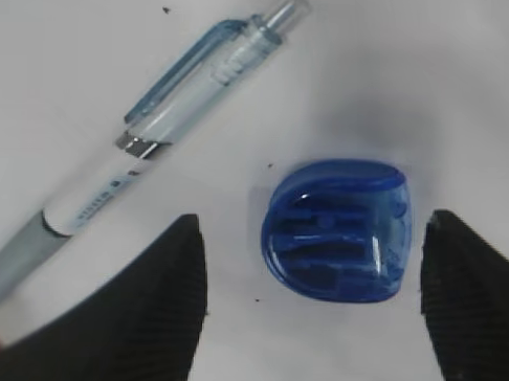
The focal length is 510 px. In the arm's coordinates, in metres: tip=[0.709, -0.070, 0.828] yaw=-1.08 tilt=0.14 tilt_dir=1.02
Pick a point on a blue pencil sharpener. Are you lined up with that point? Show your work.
Blue pencil sharpener: pixel (336, 231)
Where the gripper would land: (313, 197)
Error right in the image: about 0.006 m
Error up in the image: about -0.010 m
Image right, in the arm's axes = (cos(yaw), sin(yaw)) = (cos(-1.08), sin(-1.08)) = (0.471, -0.882)
Image up, in the arm's axes = (-sin(yaw), cos(yaw)) = (0.882, 0.471)
Move = error right * image right + error up * image up = 0.006 * (0.471, -0.882) + (-0.010) * (0.882, 0.471) = (-0.006, -0.010) m
Target = tip + move = (0.709, -0.070) + (-0.006, -0.010) = (0.703, -0.080) m
Distance to move = sqrt((-0.006)^2 + (-0.010)^2) = 0.012 m
Lined up (within 0.02 m)? 0.012 < 0.02, so yes
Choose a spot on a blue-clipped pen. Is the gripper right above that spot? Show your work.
Blue-clipped pen: pixel (157, 129)
Where the gripper would land: (313, 197)
Error right in the image: about -0.043 m
Error up in the image: about 0.014 m
Image right, in the arm's axes = (cos(yaw), sin(yaw)) = (cos(-1.08), sin(-1.08)) = (0.471, -0.882)
Image up, in the arm's axes = (-sin(yaw), cos(yaw)) = (0.882, 0.471)
Move = error right * image right + error up * image up = -0.043 * (0.471, -0.882) + 0.014 * (0.882, 0.471) = (-0.008, 0.045) m
Target = tip + move = (0.709, -0.070) + (-0.008, 0.045) = (0.701, -0.025) m
Distance to move = sqrt((-0.008)^2 + 0.045^2) = 0.046 m
Lined up (within 0.02 m)? 0.046 >= 0.02, so no
